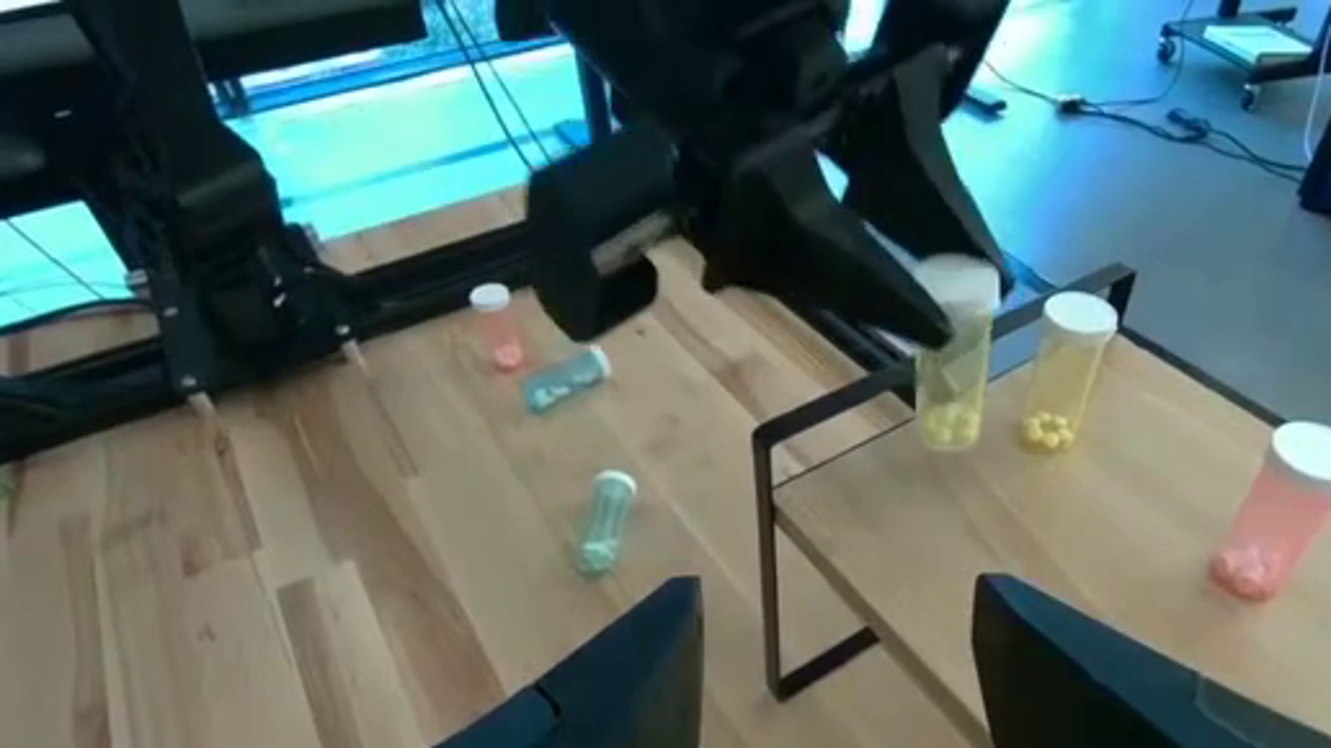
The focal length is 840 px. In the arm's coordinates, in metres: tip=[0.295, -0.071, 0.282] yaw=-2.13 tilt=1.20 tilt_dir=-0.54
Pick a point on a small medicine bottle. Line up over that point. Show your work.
Small medicine bottle: at (1314, 465)
Spot straight below the gripper: below the image
Error right in the image: about 0.148 m
Error up in the image: about 0.118 m
Image right, in the arm's axes = (cos(yaw), sin(yaw)) = (cos(-2.13), sin(-2.13)) = (-0.531, -0.848)
Image up, in the arm's axes = (-sin(yaw), cos(yaw)) = (0.848, -0.531)
Move = error right * image right + error up * image up = 0.148 * (-0.531, -0.848) + 0.118 * (0.848, -0.531) = (0.021, -0.188) m
Goal = tip + move = (0.295, -0.071) + (0.021, -0.188) = (0.316, -0.259) m
Distance to move = sqrt(0.021^2 + (-0.188)^2) = 0.189 m
Already lined up (within 0.02 m)? 0.189 >= 0.02, so no
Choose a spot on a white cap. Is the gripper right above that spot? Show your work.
White cap: at (1079, 313)
Spot straight below the gripper: below the image
Error right in the image: about 0.097 m
Error up in the image: about 0.198 m
Image right, in the arm's axes = (cos(yaw), sin(yaw)) = (cos(-2.13), sin(-2.13)) = (-0.531, -0.848)
Image up, in the arm's axes = (-sin(yaw), cos(yaw)) = (0.848, -0.531)
Move = error right * image right + error up * image up = 0.097 * (-0.531, -0.848) + 0.198 * (0.848, -0.531) = (0.116, -0.187) m
Goal = tip + move = (0.295, -0.071) + (0.116, -0.187) = (0.411, -0.258) m
Distance to move = sqrt(0.116^2 + (-0.187)^2) = 0.220 m
Lined up (within 0.02 m)? 0.220 >= 0.02, so no
